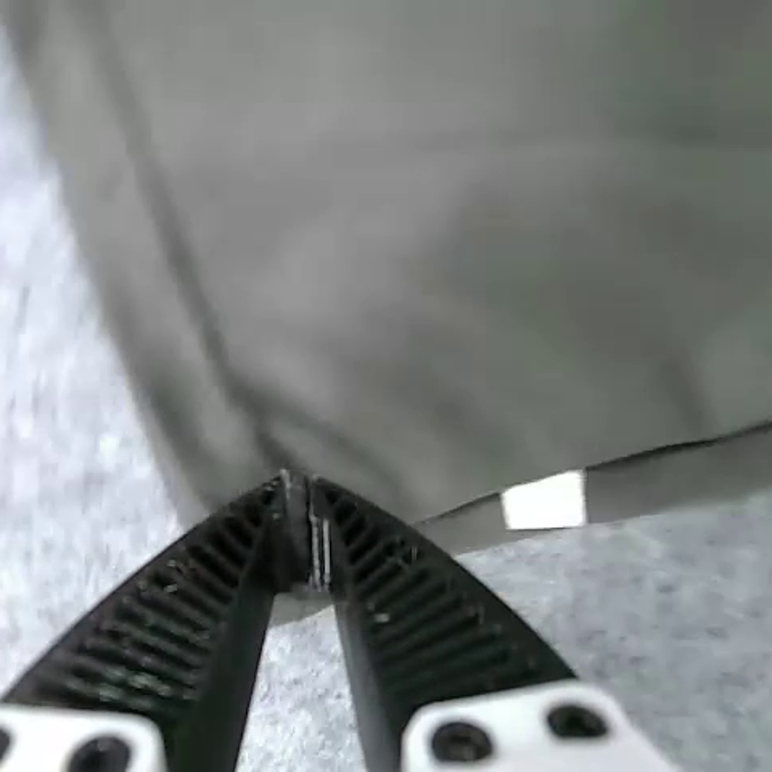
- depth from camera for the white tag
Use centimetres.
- Approximately 15 centimetres.
